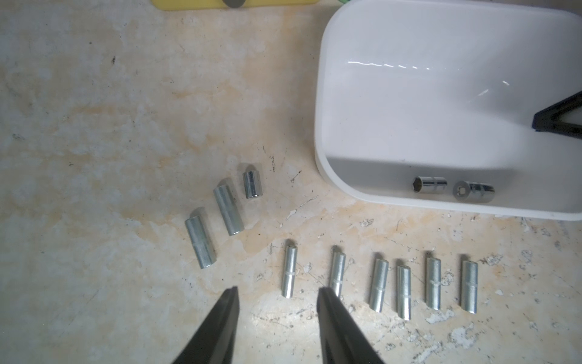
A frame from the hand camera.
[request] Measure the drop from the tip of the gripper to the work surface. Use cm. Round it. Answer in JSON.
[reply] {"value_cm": 12}
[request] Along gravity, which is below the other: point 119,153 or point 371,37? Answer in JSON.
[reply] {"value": "point 119,153"}
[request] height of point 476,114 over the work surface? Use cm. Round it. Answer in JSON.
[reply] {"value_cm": 0}
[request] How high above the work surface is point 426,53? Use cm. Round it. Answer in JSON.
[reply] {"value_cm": 2}
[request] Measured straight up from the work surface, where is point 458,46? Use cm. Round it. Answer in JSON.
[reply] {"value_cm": 3}
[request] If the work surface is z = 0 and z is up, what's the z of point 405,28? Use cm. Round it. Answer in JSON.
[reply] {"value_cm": 4}
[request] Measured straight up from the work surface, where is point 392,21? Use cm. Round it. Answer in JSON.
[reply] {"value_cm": 5}
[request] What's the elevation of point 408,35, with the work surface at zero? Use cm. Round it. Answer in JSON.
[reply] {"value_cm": 4}
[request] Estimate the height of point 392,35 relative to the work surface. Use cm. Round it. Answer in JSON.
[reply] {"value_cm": 3}
